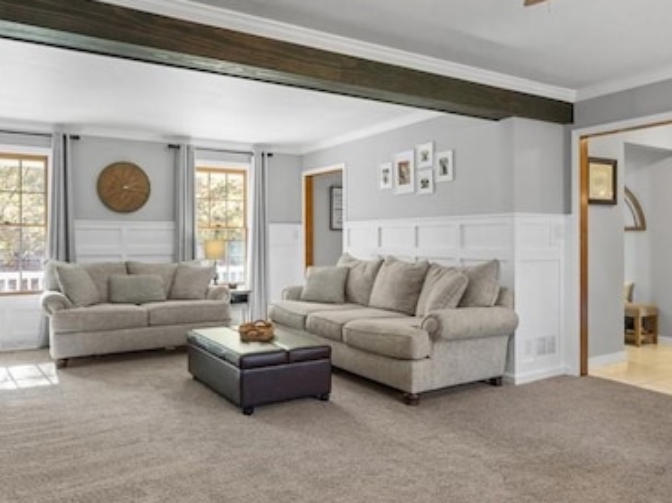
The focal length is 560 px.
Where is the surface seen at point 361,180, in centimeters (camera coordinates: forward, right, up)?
(675, 31, 87)

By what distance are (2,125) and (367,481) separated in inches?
220

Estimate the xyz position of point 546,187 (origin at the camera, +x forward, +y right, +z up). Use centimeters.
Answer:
(501, 188, 58)

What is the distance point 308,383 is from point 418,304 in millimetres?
1398

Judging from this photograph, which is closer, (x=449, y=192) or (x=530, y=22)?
(x=530, y=22)

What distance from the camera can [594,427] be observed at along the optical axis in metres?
3.61

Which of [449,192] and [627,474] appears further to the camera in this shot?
[449,192]

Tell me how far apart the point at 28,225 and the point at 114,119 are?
1618 mm

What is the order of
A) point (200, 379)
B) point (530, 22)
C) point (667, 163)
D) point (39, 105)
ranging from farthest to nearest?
point (667, 163), point (39, 105), point (200, 379), point (530, 22)

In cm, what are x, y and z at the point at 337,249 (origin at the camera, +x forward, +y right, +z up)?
(868, 2, 3)

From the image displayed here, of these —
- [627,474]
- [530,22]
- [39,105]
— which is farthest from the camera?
[39,105]

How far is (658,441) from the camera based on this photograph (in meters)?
3.35

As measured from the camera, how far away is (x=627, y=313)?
657 centimetres

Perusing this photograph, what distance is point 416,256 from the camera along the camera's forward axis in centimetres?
583

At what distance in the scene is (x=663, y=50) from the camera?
153 inches

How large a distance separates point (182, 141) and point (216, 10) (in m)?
4.14

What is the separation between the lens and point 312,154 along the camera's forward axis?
793 cm

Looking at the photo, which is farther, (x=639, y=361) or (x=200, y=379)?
(x=639, y=361)

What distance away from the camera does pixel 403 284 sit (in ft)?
16.8

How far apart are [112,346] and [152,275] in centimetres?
107

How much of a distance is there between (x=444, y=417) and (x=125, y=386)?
8.38 feet

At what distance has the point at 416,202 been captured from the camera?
589 centimetres

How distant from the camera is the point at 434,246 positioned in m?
5.61
